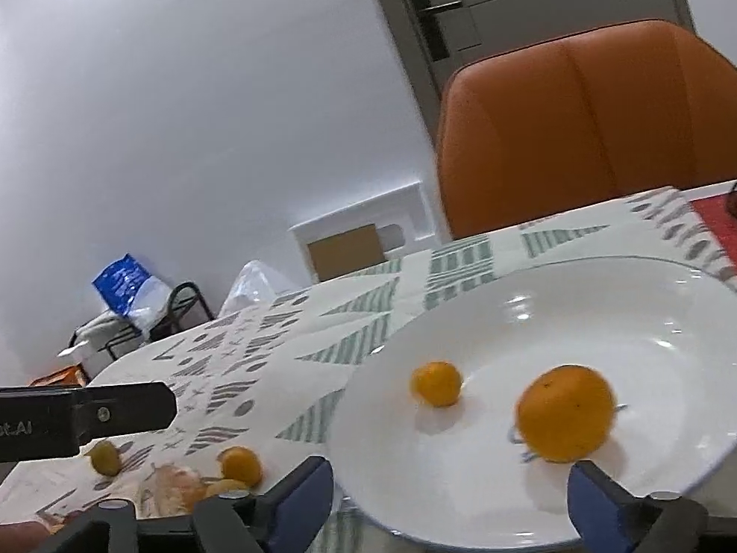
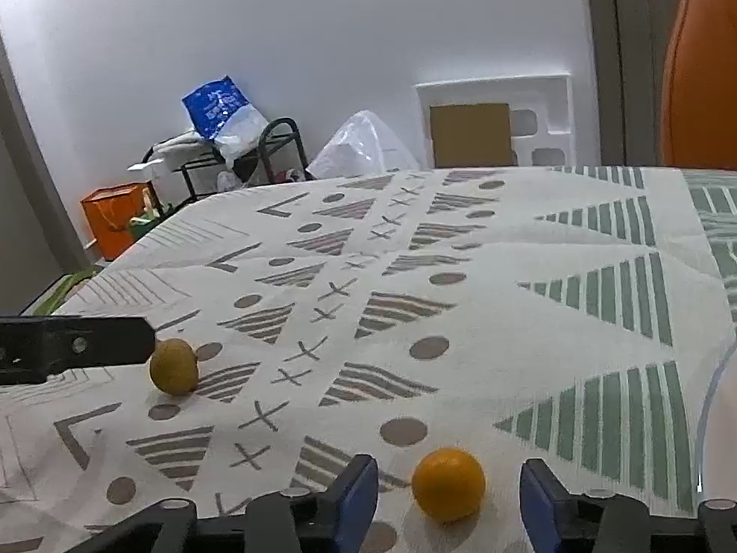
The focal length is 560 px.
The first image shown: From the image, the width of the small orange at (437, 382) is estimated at 2.9 centimetres.
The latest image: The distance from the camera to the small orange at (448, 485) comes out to 17.4 centimetres.
